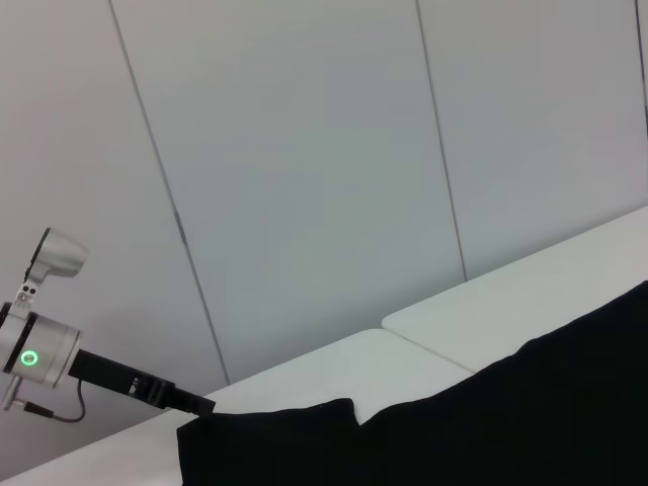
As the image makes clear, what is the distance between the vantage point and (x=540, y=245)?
0.983 meters

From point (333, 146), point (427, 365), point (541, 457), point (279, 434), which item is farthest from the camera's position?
point (333, 146)

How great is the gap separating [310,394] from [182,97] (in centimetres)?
38.8

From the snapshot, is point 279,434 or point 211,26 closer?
point 279,434

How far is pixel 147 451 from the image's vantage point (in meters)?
0.664

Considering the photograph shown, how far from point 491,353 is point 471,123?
0.364 meters

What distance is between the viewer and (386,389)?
66.7cm

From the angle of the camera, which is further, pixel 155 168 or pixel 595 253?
pixel 595 253

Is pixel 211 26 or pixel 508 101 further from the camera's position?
pixel 508 101

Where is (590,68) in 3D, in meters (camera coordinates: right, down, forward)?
(0.394, -0.268, 0.937)

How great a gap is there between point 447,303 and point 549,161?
29.1cm

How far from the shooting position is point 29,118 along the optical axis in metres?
0.705

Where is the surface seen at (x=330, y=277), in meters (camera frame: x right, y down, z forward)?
(0.001, 0.046, 0.871)

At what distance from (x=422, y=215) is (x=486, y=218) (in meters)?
0.110

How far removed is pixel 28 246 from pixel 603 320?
2.186ft

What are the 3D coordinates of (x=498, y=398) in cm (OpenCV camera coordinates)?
(16.1, 14.6, 58.9)

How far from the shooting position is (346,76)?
0.816 metres

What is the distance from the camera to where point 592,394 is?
562 mm

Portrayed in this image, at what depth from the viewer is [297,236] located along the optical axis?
0.841 m

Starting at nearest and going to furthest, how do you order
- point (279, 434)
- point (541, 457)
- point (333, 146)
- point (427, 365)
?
point (541, 457) → point (279, 434) → point (427, 365) → point (333, 146)

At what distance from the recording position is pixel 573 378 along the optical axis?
1.948ft

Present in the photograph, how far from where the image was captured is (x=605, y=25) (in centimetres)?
92.8

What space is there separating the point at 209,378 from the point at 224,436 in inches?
9.20
